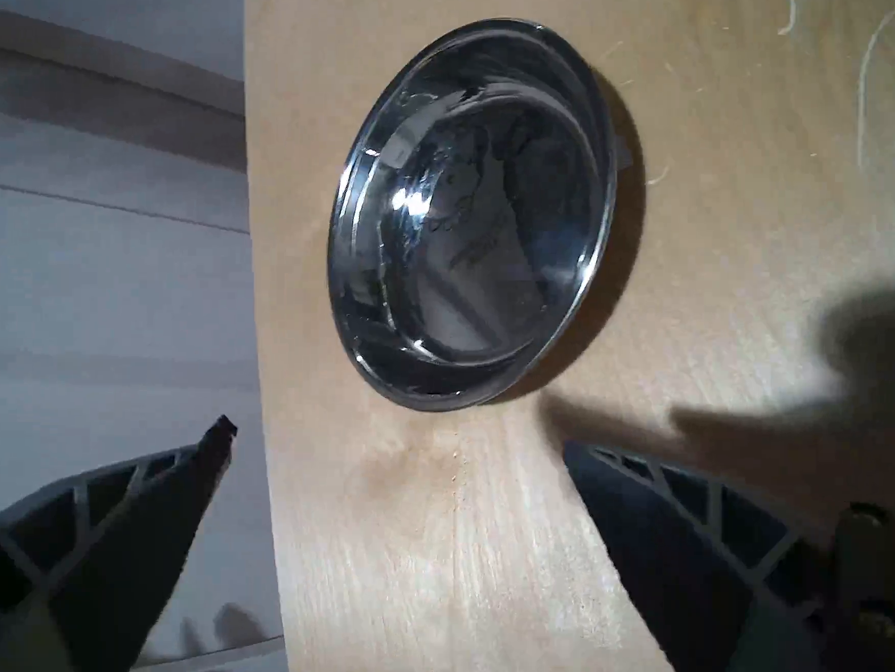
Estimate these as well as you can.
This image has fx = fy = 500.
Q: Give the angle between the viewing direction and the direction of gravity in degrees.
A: 46 degrees
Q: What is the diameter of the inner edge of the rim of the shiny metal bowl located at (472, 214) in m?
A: 0.183 metres
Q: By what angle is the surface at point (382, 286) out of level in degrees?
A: 51 degrees
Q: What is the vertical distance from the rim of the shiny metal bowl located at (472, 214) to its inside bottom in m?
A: 0.038 metres
